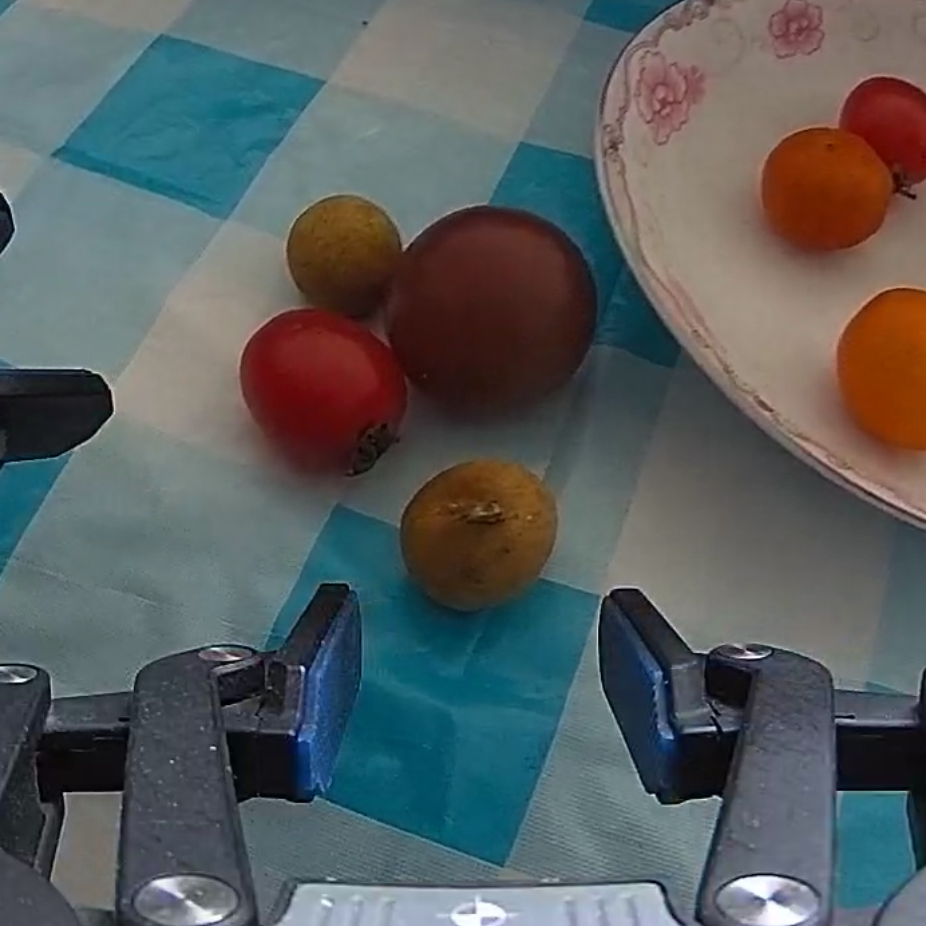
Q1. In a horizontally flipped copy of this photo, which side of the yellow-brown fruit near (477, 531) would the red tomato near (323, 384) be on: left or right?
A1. Right

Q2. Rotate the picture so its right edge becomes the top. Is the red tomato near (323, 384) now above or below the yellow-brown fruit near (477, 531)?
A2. Below

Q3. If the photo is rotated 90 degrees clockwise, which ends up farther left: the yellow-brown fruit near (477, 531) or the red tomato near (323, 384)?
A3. The yellow-brown fruit

